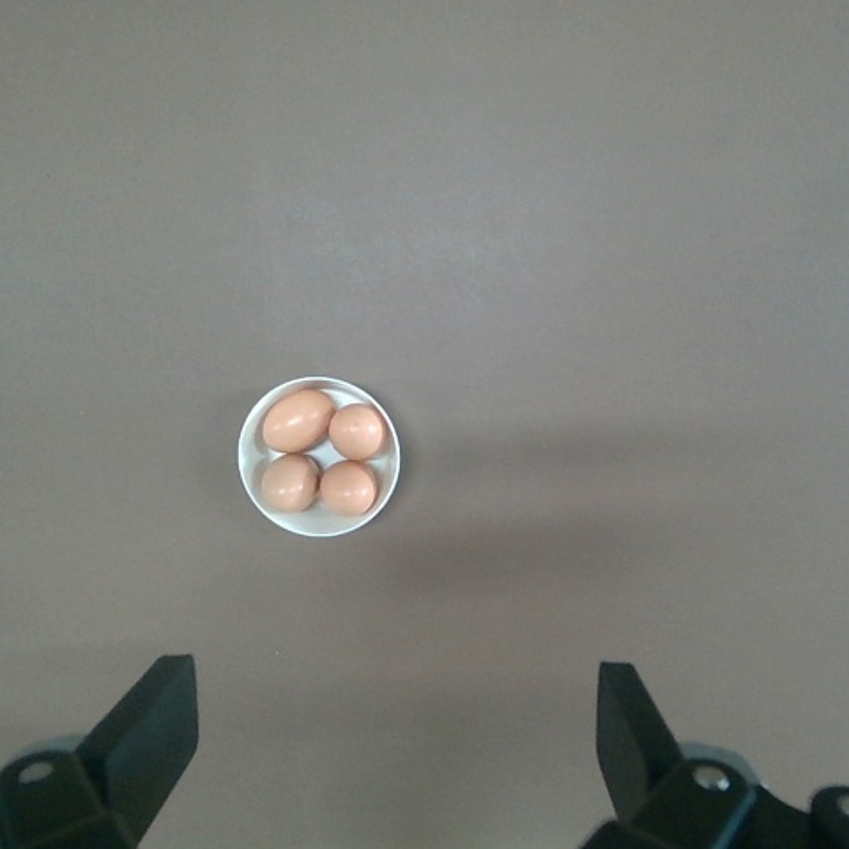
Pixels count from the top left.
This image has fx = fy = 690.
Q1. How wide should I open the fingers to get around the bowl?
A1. 4.8 in

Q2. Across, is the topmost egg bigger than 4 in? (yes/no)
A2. No

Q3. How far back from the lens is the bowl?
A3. 20.5 in

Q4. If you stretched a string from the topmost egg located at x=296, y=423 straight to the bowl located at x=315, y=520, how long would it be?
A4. 3.0 in

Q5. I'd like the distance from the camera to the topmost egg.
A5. 20.1 in

